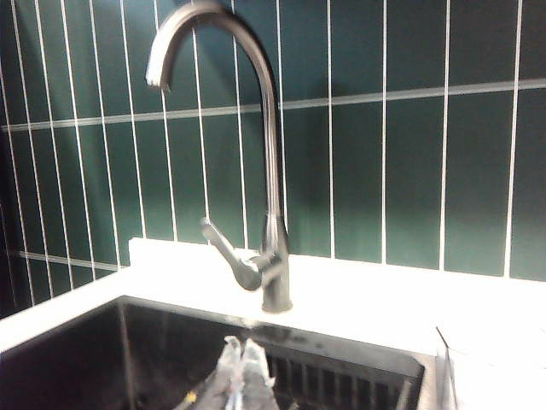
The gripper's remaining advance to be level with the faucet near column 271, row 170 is 0.41 m.
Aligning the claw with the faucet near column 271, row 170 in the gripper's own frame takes 0.01 m to the left and 0.15 m down.
